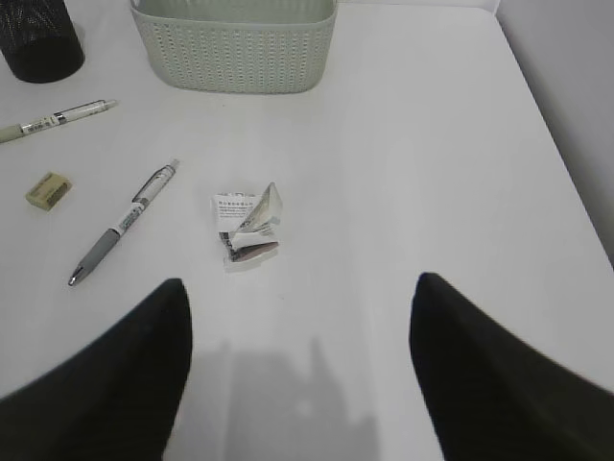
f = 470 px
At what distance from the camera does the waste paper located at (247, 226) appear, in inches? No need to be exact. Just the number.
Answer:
16
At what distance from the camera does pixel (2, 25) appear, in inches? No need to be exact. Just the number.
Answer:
19
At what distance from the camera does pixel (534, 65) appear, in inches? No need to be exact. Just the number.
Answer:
23
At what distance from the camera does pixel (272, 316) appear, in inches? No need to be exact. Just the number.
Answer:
14
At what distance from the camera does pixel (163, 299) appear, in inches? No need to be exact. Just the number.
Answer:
4
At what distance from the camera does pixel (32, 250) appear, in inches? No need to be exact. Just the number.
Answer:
15
